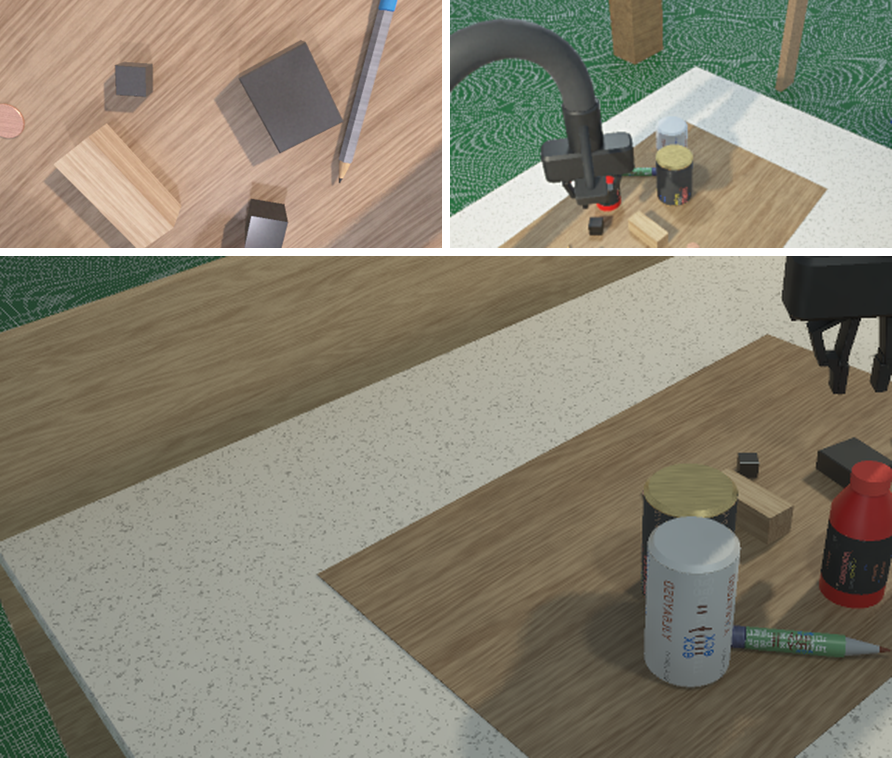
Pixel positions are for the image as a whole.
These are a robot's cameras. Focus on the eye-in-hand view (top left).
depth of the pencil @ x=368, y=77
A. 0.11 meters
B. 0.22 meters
B
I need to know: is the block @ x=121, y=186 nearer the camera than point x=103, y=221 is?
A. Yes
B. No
A
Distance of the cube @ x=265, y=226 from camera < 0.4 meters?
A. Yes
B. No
A
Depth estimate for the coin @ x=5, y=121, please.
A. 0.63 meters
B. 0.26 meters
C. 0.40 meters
B
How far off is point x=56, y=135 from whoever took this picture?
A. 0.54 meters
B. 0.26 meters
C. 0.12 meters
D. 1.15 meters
B
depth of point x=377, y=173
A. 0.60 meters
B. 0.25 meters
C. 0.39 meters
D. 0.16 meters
B
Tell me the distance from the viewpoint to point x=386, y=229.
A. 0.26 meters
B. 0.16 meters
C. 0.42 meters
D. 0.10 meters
A
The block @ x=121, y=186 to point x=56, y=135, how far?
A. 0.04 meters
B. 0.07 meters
B
